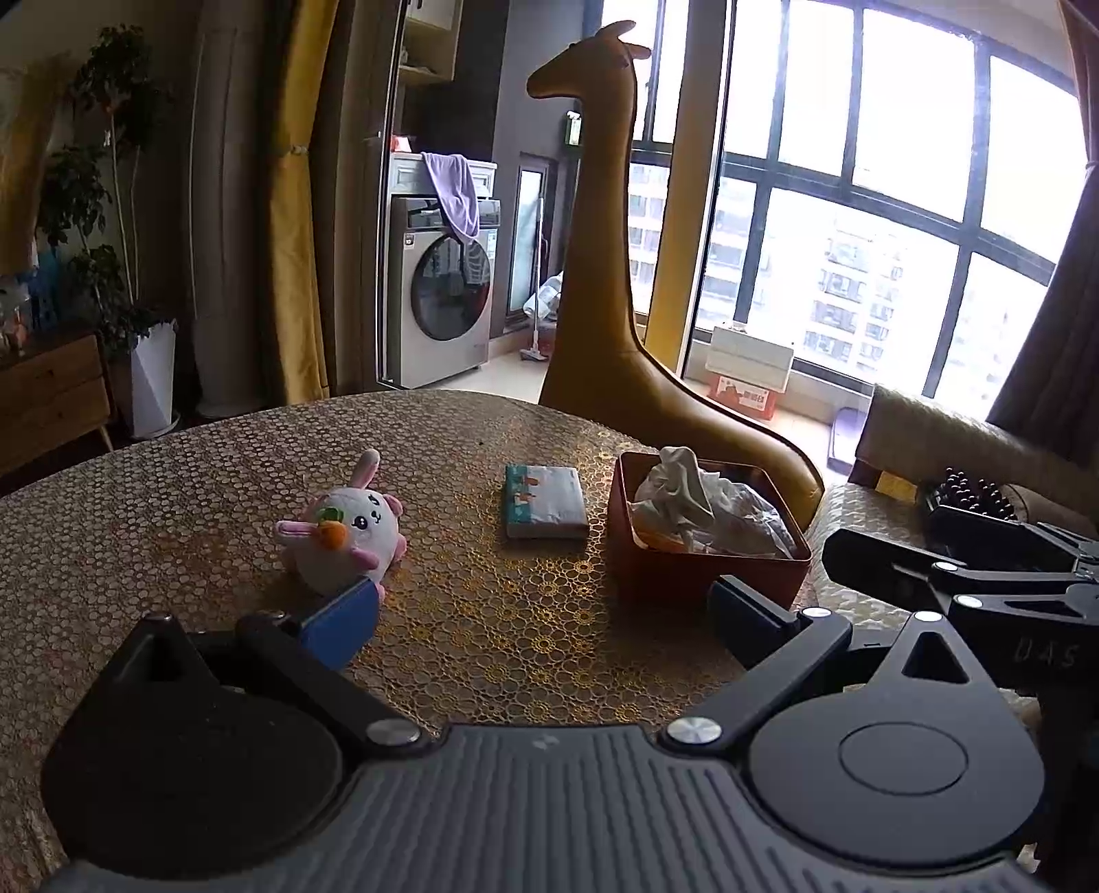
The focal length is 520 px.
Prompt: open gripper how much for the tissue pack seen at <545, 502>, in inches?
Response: About 3.4 in, judging by the image.

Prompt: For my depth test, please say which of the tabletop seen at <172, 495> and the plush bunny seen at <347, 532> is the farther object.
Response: Farther: the tabletop

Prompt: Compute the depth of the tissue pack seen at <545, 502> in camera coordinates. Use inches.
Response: I'd say 21.3 in.

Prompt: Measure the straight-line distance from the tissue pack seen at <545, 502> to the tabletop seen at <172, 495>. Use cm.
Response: About 45.0 cm apart.

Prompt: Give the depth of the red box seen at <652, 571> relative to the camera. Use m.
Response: Roughly 0.426 m.

